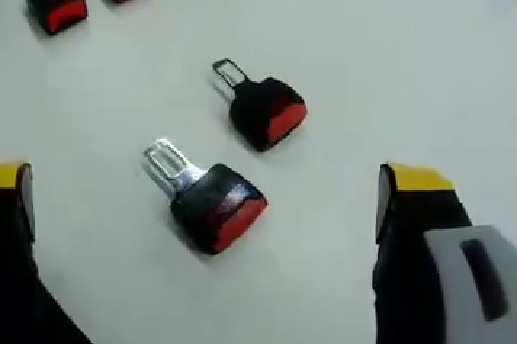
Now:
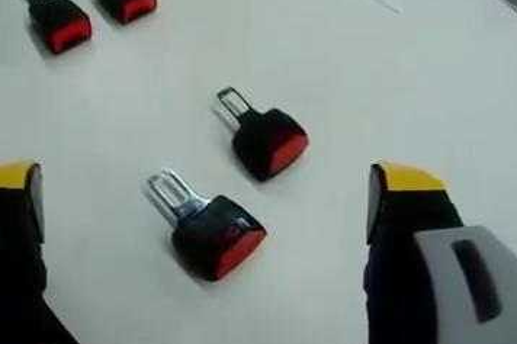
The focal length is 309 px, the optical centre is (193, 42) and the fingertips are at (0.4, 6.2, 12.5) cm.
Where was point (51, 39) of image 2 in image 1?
[47, 21]
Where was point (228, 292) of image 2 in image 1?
[228, 265]
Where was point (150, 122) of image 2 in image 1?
[145, 95]
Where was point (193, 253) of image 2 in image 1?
[192, 225]
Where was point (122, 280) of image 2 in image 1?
[118, 256]
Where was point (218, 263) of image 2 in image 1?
[217, 236]
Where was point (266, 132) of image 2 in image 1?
[263, 101]
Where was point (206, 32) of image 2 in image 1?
[201, 9]
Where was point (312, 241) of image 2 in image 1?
[314, 212]
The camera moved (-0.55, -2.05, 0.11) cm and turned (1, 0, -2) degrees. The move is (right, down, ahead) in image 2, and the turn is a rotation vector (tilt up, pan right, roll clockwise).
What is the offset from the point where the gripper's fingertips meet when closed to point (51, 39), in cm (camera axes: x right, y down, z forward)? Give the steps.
In image 1: (47, 21)
Lens distortion: too large to triangulate
Depth ~ 29.5 cm
Right of the camera ~ -14.6 cm
Down from the camera ~ -0.3 cm
Offset = (right, down, depth) - fingertips = (-14.6, -0.3, 29.5) - (0.4, 6.2, 12.5) = (-15.0, -6.5, 17.0) cm
Between the fingers? no
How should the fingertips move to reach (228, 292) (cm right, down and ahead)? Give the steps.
In image 1: (228, 265)
Lens distortion: too large to triangulate
Depth ~ 16.1 cm
Right of the camera ~ 2.4 cm
Down from the camera ~ 17.3 cm
Offset = (right, down, depth) - fingertips = (2.4, 17.3, 16.1) - (0.4, 6.2, 12.5) = (2.0, 11.1, 3.6) cm
Between the fingers? no
